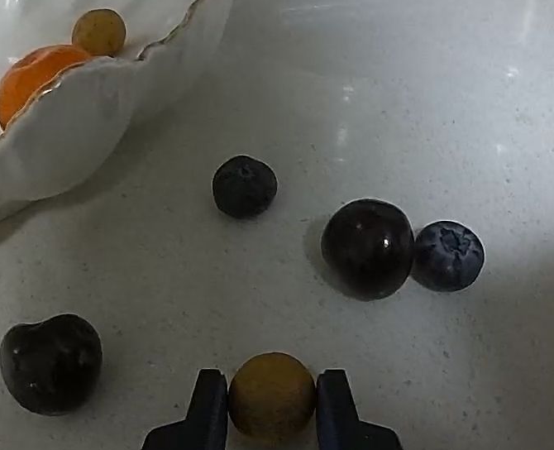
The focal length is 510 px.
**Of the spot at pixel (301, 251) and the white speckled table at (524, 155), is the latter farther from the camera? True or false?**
True

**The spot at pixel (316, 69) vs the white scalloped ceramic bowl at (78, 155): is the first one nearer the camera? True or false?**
False

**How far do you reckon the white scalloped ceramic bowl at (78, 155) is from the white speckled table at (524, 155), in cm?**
About 17.1 cm apart.

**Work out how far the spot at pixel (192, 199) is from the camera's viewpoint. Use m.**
The depth is 0.182 m.

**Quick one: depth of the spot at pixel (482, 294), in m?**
I'd say 0.152 m.

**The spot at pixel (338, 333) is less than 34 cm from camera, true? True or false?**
True

